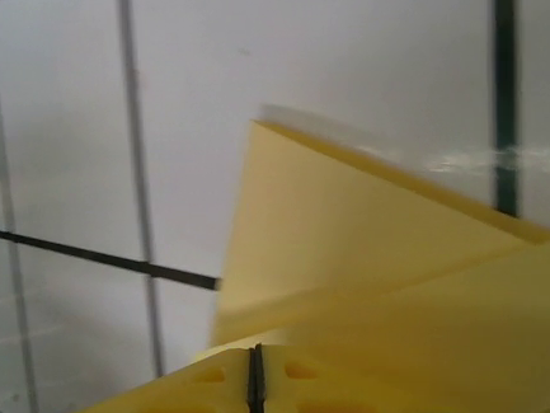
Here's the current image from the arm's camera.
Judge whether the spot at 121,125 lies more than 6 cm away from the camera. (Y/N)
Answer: Y.
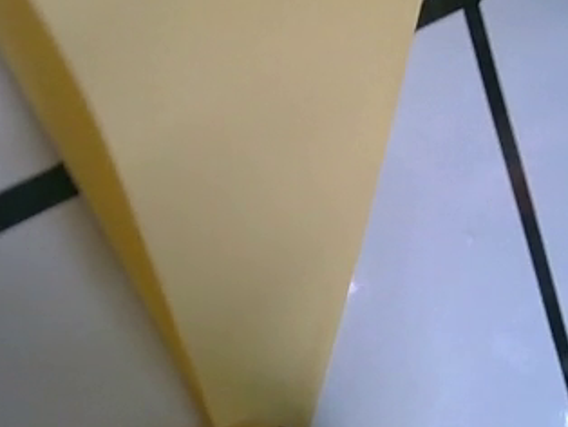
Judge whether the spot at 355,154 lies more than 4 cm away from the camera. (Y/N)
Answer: Y.
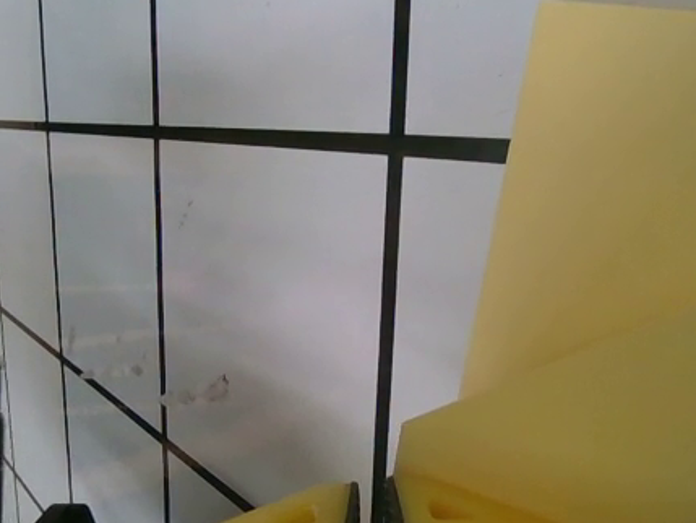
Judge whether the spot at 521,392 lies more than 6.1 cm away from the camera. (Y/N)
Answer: Y.
